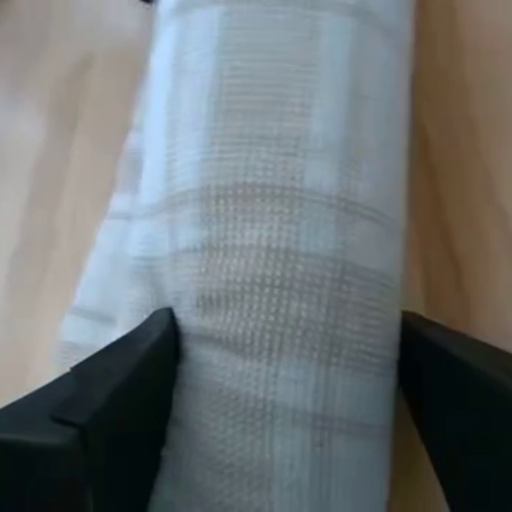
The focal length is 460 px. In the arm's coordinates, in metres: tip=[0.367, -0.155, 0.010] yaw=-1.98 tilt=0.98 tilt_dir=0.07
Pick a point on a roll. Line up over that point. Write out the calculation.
Roll: at (275, 243)
Where the gripper would land: (286, 341)
Gap right in the picture ≈ 0.009 m (measured parallel to the ground, though from here the point appears left of the landing spot)
Gap up in the picture ≈ 0.014 m
Picture right, in the arm's axes = (cos(yaw), sin(yaw)) = (cos(-1.98), sin(-1.98)) = (-0.398, -0.917)
Picture up, in the arm's axes = (-sin(yaw), cos(yaw)) = (0.917, -0.398)
Move = gap right × picture right + gap up × picture up = 0.009 × (-0.398, -0.917) + 0.014 × (0.917, -0.398) = (0.009, -0.014) m
New position = tip + move = (0.367, -0.155) + (0.009, -0.014) = (0.376, -0.169) m
Length of the move = √(0.009² + (-0.014)²) = 0.017 m
Already lined up (within 0.02 m)? 0.017 < 0.02, so yes
